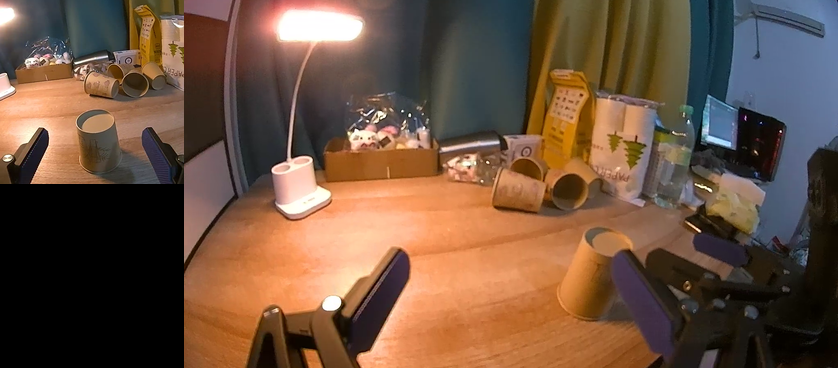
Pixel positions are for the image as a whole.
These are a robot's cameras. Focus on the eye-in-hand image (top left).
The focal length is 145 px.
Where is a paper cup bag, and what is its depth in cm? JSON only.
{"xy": [181, 54], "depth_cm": 35.5}
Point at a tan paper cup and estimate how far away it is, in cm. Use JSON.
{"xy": [98, 144], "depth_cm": 17.9}
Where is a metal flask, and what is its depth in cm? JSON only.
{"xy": [92, 56], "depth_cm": 59.7}
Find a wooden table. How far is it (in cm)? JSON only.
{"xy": [55, 105], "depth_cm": 40.5}
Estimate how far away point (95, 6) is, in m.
0.522
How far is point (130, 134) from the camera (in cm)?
27.1
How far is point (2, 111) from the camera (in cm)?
39.2
